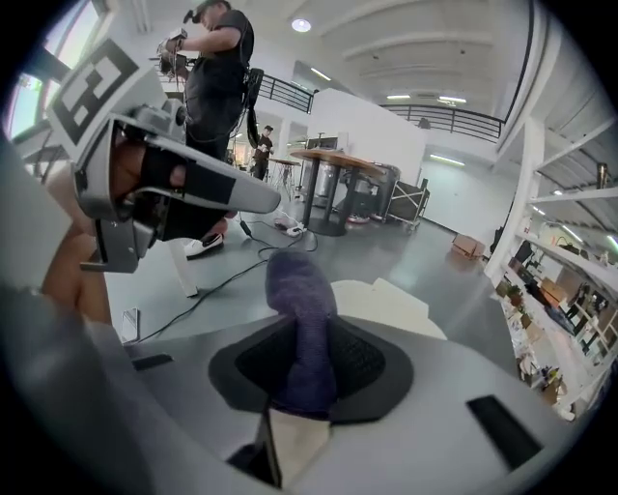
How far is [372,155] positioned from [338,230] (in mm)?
2707

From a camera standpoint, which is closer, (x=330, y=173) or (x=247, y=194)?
(x=247, y=194)

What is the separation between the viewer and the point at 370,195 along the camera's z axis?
199.7 cm

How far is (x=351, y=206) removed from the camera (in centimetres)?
199.9

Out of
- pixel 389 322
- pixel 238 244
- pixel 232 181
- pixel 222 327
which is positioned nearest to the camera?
pixel 232 181

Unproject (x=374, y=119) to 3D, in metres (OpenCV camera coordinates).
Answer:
(1.546, -2.961, 2.711)

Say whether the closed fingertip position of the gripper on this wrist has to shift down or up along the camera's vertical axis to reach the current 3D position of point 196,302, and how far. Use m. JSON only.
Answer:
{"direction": "down", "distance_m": 0.205}

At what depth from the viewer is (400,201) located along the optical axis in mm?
2116

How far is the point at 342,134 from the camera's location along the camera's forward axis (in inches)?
123.02

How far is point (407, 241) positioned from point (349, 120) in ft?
11.693

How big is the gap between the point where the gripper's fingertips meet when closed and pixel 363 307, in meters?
0.102

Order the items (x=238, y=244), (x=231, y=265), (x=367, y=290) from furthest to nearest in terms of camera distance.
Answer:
(x=238, y=244) > (x=231, y=265) > (x=367, y=290)

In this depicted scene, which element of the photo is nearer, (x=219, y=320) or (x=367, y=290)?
(x=367, y=290)

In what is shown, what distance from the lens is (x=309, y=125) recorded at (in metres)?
4.280

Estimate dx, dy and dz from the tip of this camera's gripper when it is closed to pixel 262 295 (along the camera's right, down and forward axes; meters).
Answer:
(-0.216, 0.194, 0.533)

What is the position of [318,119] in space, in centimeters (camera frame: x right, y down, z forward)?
(27.2, -405.4, 395.1)

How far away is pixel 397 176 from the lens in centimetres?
225.0

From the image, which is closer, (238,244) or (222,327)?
(222,327)

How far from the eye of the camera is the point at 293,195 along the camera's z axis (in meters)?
3.257

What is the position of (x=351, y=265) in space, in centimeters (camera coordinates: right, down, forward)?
(30.6, 17.1, 105.5)

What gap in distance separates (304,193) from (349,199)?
152.6cm

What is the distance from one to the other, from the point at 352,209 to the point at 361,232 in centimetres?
43.1

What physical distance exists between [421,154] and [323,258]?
3117 millimetres

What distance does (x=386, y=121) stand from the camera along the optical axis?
2522 mm

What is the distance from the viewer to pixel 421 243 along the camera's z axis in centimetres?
187.3

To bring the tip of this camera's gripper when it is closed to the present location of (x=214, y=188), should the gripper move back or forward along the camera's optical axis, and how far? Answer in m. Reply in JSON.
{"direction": "back", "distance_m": 0.022}

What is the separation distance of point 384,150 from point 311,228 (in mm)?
2831
